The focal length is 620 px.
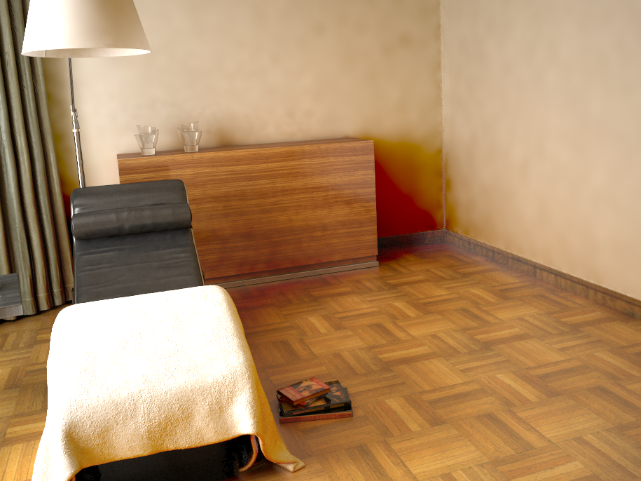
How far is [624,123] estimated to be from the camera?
311 centimetres

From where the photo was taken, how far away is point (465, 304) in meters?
3.56

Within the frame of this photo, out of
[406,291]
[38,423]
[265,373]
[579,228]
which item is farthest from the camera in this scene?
[406,291]

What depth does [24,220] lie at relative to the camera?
3.70m

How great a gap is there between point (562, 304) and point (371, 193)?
146cm

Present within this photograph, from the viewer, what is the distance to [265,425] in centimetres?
206

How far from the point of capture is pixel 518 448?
7.05ft

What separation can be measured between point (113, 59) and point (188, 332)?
2547 millimetres

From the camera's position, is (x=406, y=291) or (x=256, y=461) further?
(x=406, y=291)

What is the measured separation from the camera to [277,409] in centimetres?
251

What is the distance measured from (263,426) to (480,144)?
297 cm

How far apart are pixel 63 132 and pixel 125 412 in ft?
8.73

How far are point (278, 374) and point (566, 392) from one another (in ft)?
3.98

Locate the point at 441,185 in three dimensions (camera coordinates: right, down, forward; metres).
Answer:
(0.98, -0.44, 4.95)

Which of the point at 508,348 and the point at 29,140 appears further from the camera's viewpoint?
the point at 29,140

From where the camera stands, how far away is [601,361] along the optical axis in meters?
2.75

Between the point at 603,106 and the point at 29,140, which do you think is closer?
the point at 603,106

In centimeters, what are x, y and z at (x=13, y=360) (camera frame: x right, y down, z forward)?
(-151, 59, 313)

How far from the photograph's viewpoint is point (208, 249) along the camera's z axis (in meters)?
4.00

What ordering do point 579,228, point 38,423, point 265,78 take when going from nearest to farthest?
point 38,423, point 579,228, point 265,78

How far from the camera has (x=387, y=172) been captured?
4.77 m

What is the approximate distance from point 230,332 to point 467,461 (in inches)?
35.4

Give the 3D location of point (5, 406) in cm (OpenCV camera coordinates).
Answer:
(-131, 69, 267)
